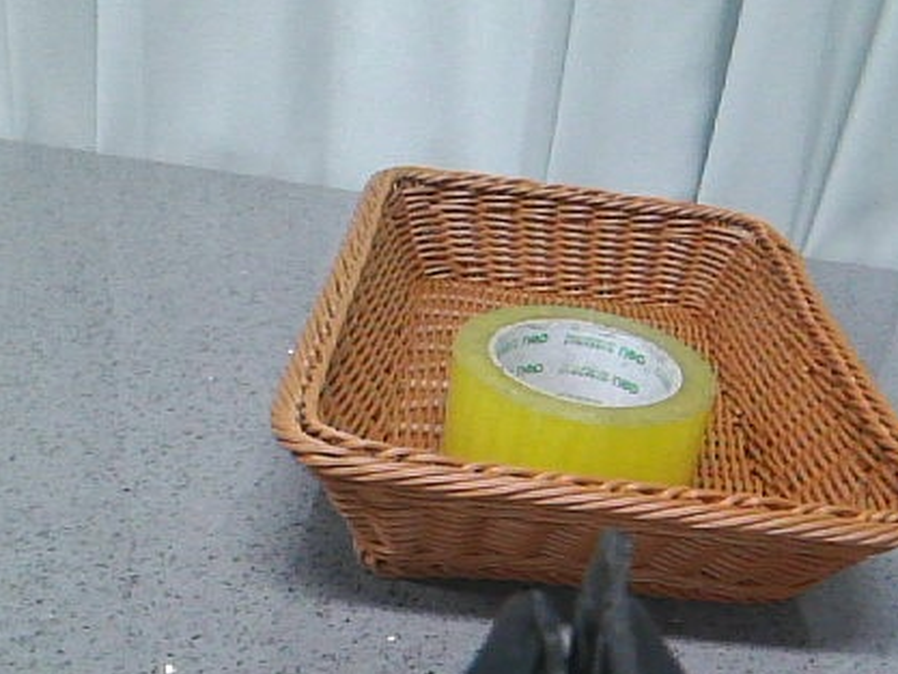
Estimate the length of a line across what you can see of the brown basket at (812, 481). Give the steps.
Physical span ≈ 24.3 cm
Edge pixels: (292, 363), (889, 408)
Apparent span = √((889 − 292)² + (408 − 363)²) = 599 px
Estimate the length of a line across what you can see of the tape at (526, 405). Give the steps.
Physical span ≈ 10.3 cm
Edge pixels: (451, 374), (710, 408)
Apparent span = √((710 − 451)² + (408 − 374)²) = 261 px
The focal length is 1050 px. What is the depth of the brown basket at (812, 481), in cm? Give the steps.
Depth = focal length × physical span / apparent span = 1050 × 24.3 / 599 = 42.6 cm
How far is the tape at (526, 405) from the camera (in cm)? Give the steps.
Depth = focal length × physical span / apparent span = 1050 × 10.3 / 261 = 41.4 cm
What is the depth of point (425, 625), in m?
0.38
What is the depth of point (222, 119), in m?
0.74
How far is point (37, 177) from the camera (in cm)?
69.4
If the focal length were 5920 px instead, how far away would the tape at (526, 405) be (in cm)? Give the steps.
Depth = focal length × physical span / apparent span = 5920 × 10.3 / 261 = 233.6 cm
